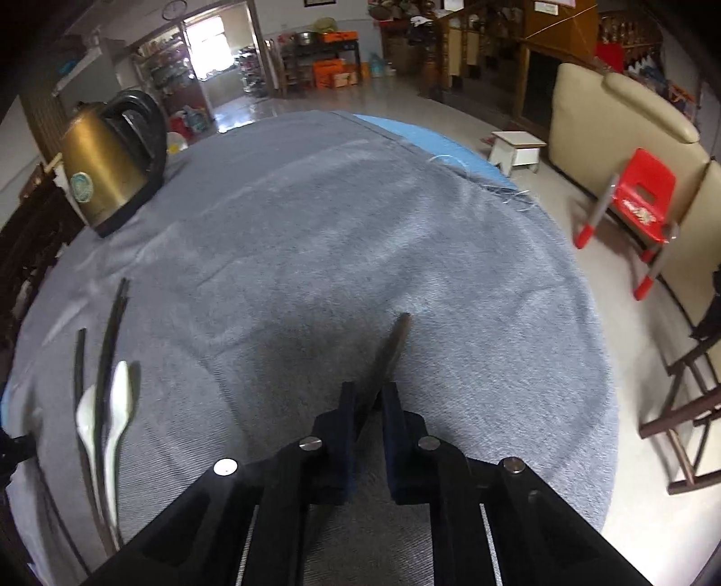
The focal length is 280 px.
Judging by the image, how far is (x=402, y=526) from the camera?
0.330 ft

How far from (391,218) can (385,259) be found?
4.3 cm

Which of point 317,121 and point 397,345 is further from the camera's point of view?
point 317,121

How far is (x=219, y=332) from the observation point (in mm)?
165

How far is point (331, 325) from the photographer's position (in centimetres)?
15.9

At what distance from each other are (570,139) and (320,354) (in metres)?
1.760

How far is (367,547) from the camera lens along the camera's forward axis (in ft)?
0.315

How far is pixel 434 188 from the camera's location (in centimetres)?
21.9

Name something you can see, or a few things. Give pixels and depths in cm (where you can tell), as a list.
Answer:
- dark brown utensil [397, 343]: 14.7 cm
- white stool [518, 151]: 110.5 cm
- cloth [361, 226]: 20.0 cm
- beige sofa [600, 126]

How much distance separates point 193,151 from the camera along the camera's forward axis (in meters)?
0.393

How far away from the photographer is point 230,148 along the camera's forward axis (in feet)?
1.137

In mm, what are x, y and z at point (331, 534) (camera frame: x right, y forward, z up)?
(-16, 101, -102)

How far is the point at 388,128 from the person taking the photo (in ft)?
1.007

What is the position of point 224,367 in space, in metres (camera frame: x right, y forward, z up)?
(-0.085, 0.151, -0.030)

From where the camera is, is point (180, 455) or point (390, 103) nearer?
point (180, 455)

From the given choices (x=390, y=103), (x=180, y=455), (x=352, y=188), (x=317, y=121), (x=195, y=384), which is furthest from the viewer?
(x=390, y=103)

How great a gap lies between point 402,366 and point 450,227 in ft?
0.372

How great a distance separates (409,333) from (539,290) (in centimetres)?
9.5
